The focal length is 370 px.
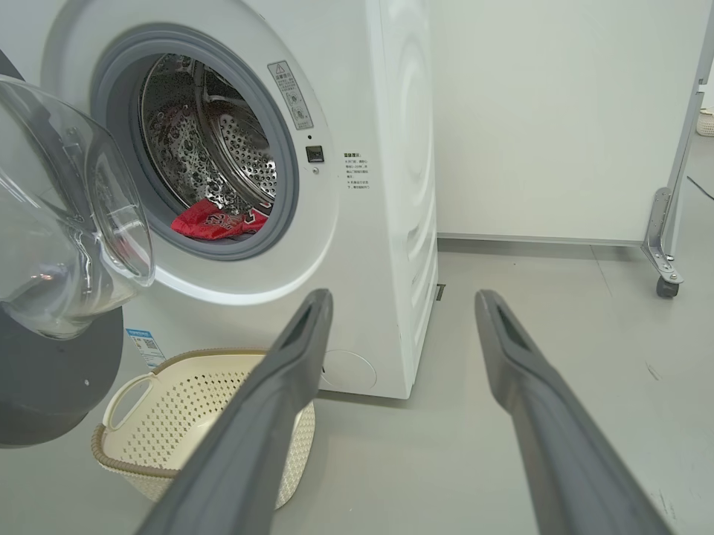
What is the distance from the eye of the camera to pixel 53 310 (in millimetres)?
357

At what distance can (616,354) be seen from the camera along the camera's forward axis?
696 mm

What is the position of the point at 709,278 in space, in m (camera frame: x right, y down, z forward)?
(0.943, 0.024, 0.875)

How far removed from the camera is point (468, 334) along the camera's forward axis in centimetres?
82.2

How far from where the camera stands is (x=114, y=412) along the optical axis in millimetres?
547

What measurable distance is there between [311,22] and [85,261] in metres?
0.33

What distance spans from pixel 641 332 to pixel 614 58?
0.60 metres

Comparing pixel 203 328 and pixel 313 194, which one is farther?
pixel 203 328

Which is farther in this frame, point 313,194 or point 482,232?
point 482,232

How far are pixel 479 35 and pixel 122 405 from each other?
1005mm

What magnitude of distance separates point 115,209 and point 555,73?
2.943 feet

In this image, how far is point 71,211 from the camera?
37.3 cm

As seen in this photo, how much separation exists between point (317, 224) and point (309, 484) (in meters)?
0.41

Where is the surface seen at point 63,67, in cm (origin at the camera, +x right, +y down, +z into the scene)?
(-41.6, -28.3, 55.2)

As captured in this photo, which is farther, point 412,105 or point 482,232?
point 482,232

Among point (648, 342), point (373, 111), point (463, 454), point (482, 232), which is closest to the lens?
point (373, 111)

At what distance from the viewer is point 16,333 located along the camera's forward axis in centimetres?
32.4

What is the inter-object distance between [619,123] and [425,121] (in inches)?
19.63

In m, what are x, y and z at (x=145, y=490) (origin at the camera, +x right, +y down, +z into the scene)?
(-0.299, 0.314, 0.505)

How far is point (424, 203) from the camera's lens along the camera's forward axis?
0.71 m

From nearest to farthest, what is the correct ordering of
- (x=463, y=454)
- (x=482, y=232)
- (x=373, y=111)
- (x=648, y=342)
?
(x=373, y=111) → (x=463, y=454) → (x=648, y=342) → (x=482, y=232)

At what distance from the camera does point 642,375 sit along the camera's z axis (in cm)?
63.7

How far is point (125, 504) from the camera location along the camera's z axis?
0.57 meters
